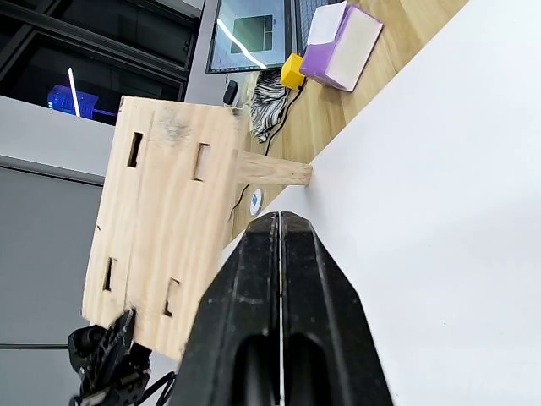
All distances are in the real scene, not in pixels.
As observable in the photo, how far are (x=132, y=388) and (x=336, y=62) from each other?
1.575 feet

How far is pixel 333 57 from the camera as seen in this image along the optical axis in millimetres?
365

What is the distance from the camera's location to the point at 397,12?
34.6 centimetres

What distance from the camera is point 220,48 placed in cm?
68.0

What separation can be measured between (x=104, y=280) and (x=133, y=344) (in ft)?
0.258

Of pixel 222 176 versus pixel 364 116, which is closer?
pixel 222 176

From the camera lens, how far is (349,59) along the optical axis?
1.223 feet

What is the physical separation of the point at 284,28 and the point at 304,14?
8.4 cm

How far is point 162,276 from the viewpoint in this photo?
10.47 inches

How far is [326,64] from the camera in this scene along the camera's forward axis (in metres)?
0.371

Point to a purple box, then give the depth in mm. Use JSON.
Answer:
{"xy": [342, 43], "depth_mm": 362}

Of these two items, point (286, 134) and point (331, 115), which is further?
point (286, 134)

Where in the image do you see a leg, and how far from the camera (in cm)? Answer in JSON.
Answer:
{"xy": [272, 169], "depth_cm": 38.3}

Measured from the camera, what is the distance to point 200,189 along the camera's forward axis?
260 millimetres

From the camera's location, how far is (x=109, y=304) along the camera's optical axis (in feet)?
0.943

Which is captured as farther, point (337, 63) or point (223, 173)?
point (337, 63)

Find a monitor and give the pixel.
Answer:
[254, 29]

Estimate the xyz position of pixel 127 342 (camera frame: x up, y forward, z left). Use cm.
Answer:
(-13.4, 26.5, 15.3)

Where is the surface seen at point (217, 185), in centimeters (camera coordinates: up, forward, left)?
(2.7, 25.5, 5.7)

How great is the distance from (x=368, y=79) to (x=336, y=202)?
0.185 m
